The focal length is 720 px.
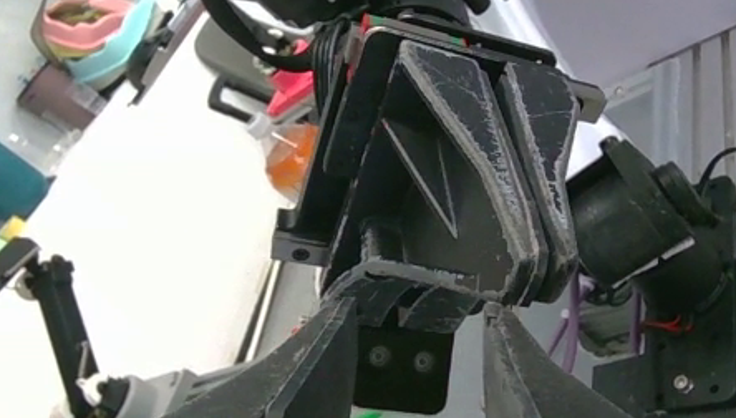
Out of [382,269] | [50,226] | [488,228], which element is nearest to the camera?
[488,228]

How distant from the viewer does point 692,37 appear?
686 mm

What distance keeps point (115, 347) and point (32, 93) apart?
1074mm

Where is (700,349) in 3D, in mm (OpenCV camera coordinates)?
(232, 98, 477)

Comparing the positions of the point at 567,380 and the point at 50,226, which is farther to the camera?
the point at 50,226

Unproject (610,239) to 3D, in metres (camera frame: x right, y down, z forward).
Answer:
(0.153, 0.019, 0.438)

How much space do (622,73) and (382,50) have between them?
0.623 meters

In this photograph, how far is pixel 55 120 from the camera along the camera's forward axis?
292.8 centimetres

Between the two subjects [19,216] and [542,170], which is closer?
[542,170]

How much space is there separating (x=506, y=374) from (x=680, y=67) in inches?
26.83

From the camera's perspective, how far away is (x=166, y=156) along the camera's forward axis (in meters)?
2.815

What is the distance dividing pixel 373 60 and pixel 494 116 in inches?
1.59

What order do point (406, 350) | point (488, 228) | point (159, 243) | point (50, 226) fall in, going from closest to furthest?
point (488, 228)
point (406, 350)
point (50, 226)
point (159, 243)

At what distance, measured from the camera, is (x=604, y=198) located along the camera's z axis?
44.0 centimetres

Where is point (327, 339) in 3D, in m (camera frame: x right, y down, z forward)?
(-0.006, 0.021, 0.119)

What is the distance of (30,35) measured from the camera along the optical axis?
9.683 ft

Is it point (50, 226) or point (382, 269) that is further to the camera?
point (50, 226)

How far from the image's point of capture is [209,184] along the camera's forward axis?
114.07 inches

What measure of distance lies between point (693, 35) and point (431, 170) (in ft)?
1.998

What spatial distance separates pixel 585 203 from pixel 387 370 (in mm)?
228

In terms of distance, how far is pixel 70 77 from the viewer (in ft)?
9.705

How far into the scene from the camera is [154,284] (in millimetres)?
2642

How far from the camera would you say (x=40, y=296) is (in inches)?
39.74
